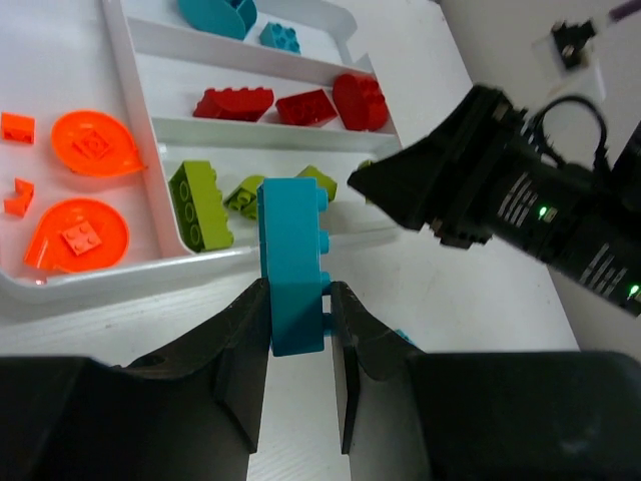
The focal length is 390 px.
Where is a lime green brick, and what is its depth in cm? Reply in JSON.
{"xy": [196, 197], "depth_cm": 25.7}
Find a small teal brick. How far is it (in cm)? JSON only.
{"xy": [278, 37], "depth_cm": 37.2}
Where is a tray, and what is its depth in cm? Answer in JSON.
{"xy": [127, 60], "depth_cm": 26.9}
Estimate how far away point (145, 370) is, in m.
0.07
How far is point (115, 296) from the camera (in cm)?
24.5
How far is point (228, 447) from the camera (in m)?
0.07
